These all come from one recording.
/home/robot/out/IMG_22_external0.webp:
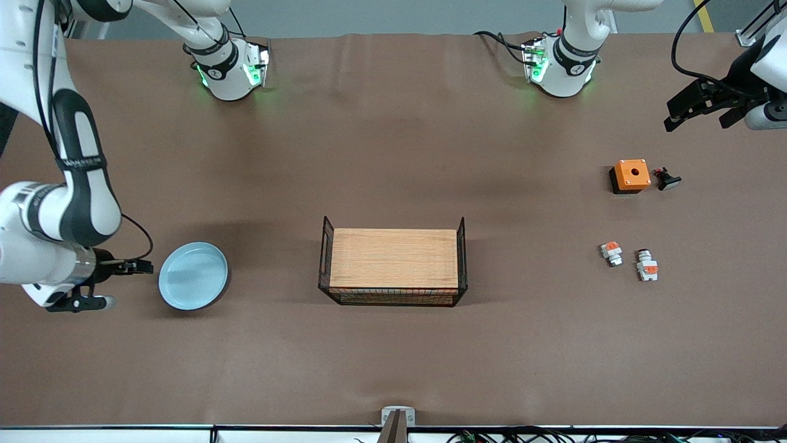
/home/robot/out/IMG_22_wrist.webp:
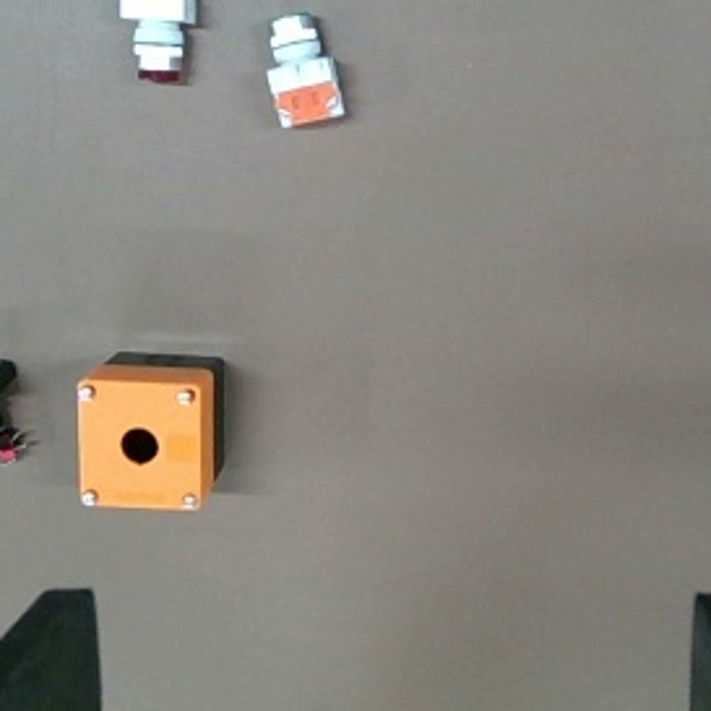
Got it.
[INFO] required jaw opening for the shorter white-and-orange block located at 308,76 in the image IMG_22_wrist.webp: 0.04 m.
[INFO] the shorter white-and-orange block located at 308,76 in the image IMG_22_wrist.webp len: 0.06 m.
